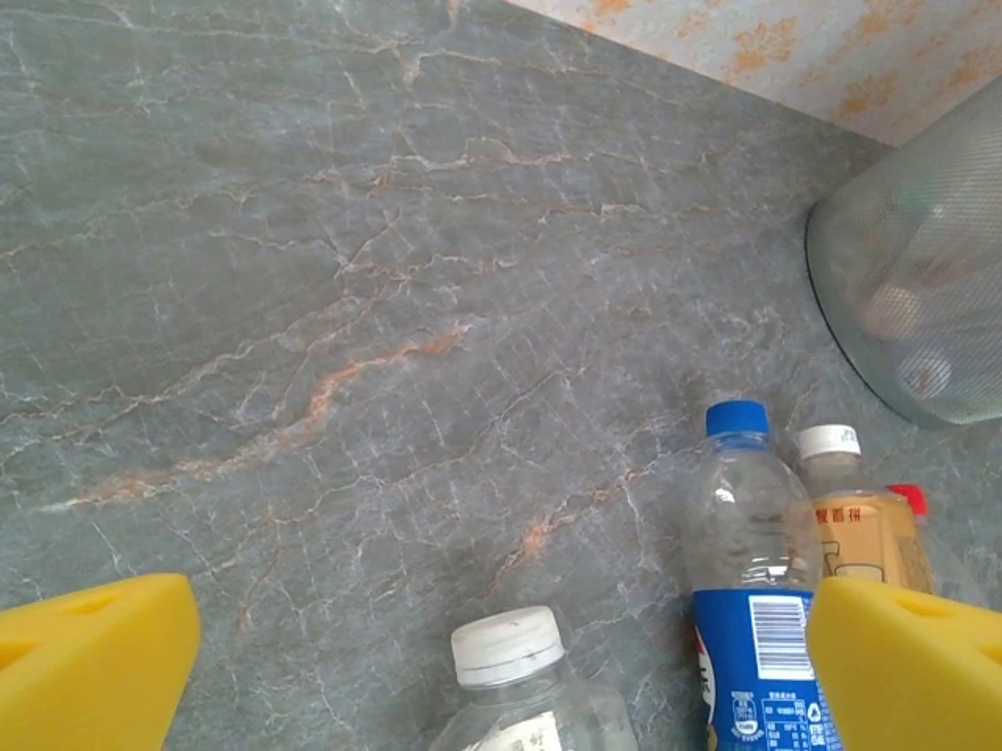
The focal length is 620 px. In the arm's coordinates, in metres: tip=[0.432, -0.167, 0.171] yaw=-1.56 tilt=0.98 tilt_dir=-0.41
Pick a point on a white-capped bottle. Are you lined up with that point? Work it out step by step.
White-capped bottle: pixel (529, 704)
Going straight down, the gripper lands at: (282, 627)
Offset right in the picture ~ 0.077 m
Offset up in the picture ~ -0.025 m
Picture right, in the arm's axes = (cos(yaw), sin(yaw)) = (cos(-1.56), sin(-1.56)) = (0.011, -1.000)
Picture up, in the arm's axes = (-sin(yaw), cos(yaw)) = (1.000, 0.011)
Move = offset right * picture right + offset up * picture up = 0.077 * (0.011, -1.000) + (-0.025) * (1.000, 0.011) = (-0.024, -0.077) m
Goal = tip + move = (0.432, -0.167) + (-0.024, -0.077) = (0.408, -0.244) m
Length of the move = sqrt((-0.024)**2 + (-0.077)**2) = 0.081 m
Lined up (within 0.02 m)? 0.081 >= 0.02, so no
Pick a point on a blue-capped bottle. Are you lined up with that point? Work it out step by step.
Blue-capped bottle: pixel (753, 540)
Going straight down, the gripper lands at: (282, 627)
Offset right in the picture ~ 0.193 m
Offset up in the picture ~ 0.037 m
Picture right, in the arm's axes = (cos(yaw), sin(yaw)) = (cos(-1.56), sin(-1.56)) = (0.011, -1.000)
Picture up, in the arm's axes = (-sin(yaw), cos(yaw)) = (1.000, 0.011)
Move = offset right * picture right + offset up * picture up = 0.193 * (0.011, -1.000) + 0.037 * (1.000, 0.011) = (0.039, -0.193) m
Goal = tip + move = (0.432, -0.167) + (0.039, -0.193) = (0.471, -0.360) m
Length of the move = sqrt(0.039**2 + (-0.193)**2) = 0.197 m
Lined up (within 0.02 m)? 0.197 >= 0.02, so no
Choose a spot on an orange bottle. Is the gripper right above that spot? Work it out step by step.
Orange bottle: pixel (871, 540)
Going straight down, the gripper lands at: (282, 627)
Offset right in the picture ~ 0.262 m
Offset up in the picture ~ 0.039 m
Picture right, in the arm's axes = (cos(yaw), sin(yaw)) = (cos(-1.56), sin(-1.56)) = (0.011, -1.000)
Picture up, in the arm's axes = (-sin(yaw), cos(yaw)) = (1.000, 0.011)
Move = offset right * picture right + offset up * picture up = 0.262 * (0.011, -1.000) + 0.039 * (1.000, 0.011) = (0.042, -0.262) m
Goal = tip + move = (0.432, -0.167) + (0.042, -0.262) = (0.474, -0.429) m
Length of the move = sqrt(0.042**2 + (-0.262)**2) = 0.265 m
Lined up (within 0.02 m)? 0.265 >= 0.02, so no
